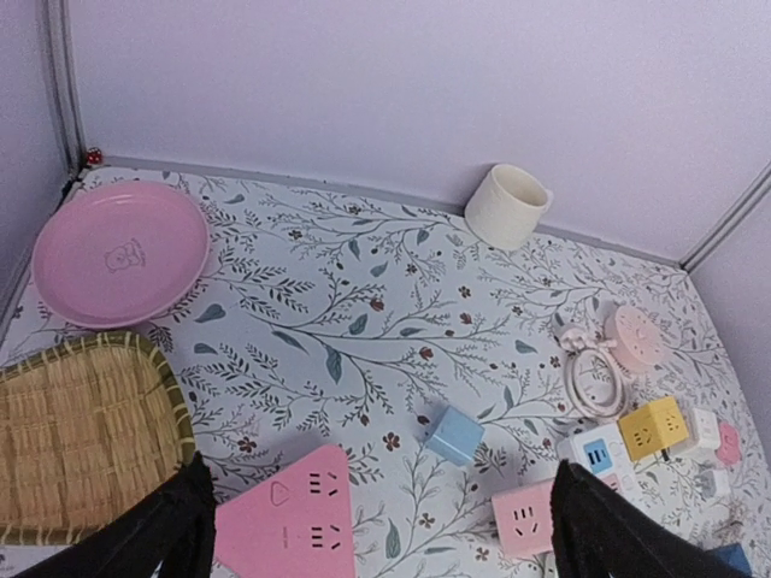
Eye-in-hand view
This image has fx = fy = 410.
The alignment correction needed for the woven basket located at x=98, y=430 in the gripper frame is 236 mm to the left and 139 mm down.
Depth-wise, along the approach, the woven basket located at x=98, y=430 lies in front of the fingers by 128 mm.
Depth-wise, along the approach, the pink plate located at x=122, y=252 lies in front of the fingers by 292 mm.
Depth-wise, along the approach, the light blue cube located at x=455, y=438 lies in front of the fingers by 188 mm.
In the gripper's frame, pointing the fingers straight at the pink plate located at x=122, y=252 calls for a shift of 279 mm to the left and 45 mm down.
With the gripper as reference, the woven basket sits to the left.
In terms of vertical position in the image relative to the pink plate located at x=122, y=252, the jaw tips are further down.
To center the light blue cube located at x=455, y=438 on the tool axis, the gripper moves 64 mm to the right and 184 mm down.
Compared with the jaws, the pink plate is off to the left.
